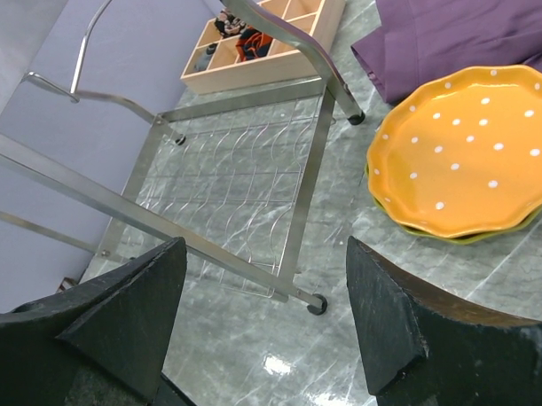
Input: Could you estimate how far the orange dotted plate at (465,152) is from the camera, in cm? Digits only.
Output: 35.3
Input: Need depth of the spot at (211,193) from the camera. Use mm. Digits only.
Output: 591
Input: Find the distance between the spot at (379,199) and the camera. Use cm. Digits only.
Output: 37.5
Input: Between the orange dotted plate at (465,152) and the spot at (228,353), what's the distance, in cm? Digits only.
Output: 36.2
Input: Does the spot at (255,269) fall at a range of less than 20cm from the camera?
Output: No
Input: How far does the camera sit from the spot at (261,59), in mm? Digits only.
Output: 579
